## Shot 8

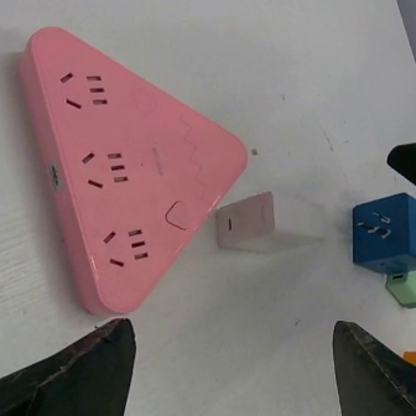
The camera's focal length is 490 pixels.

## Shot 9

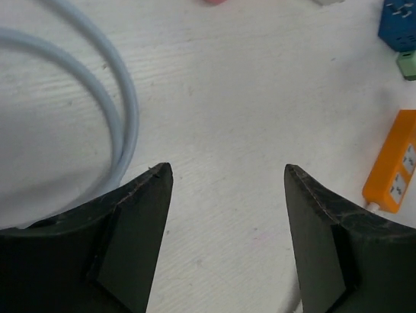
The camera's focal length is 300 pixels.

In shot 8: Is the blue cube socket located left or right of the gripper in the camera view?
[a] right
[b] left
a
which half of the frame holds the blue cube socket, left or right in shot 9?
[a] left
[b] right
b
